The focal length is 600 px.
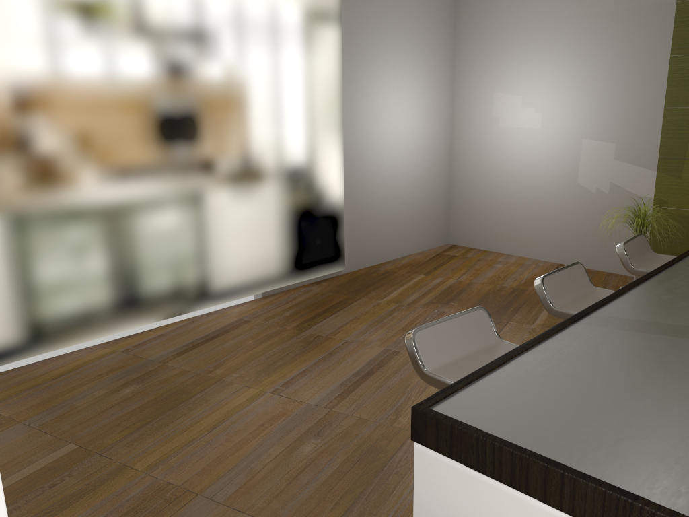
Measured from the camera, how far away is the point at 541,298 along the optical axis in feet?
8.06

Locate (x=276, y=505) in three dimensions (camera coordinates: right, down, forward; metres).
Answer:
(-0.27, 0.99, 2.39)

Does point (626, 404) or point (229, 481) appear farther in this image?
point (229, 481)

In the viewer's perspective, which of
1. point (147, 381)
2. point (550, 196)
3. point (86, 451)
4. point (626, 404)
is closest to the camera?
point (626, 404)

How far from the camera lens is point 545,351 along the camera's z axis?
104 cm

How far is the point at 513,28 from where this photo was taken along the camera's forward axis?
19.1ft

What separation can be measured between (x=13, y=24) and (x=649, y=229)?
14.1 feet

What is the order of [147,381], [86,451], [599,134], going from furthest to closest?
[599,134], [147,381], [86,451]

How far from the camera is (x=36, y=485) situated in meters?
2.54

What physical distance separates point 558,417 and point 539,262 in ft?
17.9

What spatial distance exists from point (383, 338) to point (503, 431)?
333cm

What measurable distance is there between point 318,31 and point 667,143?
10.1 ft

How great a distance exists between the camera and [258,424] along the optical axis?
118 inches

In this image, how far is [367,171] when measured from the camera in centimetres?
569

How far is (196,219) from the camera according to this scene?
4427mm

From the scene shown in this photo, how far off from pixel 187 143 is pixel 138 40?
2.43 feet

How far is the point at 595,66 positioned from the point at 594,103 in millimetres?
323

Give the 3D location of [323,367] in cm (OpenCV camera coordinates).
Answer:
(-13, 67, 366)

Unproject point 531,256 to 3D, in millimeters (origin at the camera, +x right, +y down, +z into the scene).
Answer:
(1925, -24, 6151)

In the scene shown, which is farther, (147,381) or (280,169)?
(280,169)

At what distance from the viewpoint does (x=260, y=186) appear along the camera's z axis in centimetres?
480

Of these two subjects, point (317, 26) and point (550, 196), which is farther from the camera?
point (550, 196)

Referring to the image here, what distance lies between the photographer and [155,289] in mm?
4282
